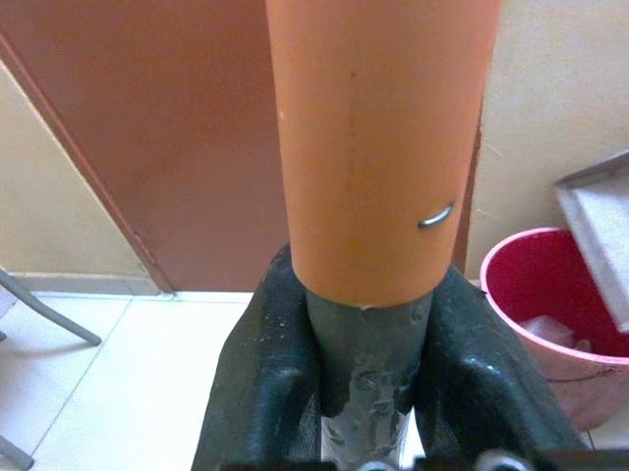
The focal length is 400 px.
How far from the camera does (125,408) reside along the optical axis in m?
0.907

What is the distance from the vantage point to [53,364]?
1.027 metres

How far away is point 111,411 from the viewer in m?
0.907

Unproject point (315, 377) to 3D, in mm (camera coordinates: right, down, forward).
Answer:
(0, 23, 64)

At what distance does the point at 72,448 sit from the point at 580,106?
3.838ft

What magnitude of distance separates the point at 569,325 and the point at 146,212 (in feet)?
3.134

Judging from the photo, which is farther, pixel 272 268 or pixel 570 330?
pixel 570 330

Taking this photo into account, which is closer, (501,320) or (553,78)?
(501,320)

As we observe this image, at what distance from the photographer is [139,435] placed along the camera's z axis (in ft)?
2.811

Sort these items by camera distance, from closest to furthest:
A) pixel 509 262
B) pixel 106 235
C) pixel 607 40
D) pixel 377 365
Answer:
pixel 377 365
pixel 607 40
pixel 509 262
pixel 106 235

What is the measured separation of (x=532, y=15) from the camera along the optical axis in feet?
1.743

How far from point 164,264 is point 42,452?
1.589 ft

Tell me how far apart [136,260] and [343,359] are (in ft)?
3.728

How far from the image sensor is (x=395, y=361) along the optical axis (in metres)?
0.064

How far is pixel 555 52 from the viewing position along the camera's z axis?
0.558 metres

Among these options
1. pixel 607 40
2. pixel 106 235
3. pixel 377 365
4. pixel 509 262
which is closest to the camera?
pixel 377 365

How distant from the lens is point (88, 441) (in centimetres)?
86.6

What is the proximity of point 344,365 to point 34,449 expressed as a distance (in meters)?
1.116

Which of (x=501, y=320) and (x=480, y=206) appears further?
(x=480, y=206)

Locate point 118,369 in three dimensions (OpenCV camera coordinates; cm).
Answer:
(-49.9, 33.1, 98.8)

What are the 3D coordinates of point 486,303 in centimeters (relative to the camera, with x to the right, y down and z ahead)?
(2.9, 1.2, 6.8)

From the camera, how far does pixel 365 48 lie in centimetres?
4.9
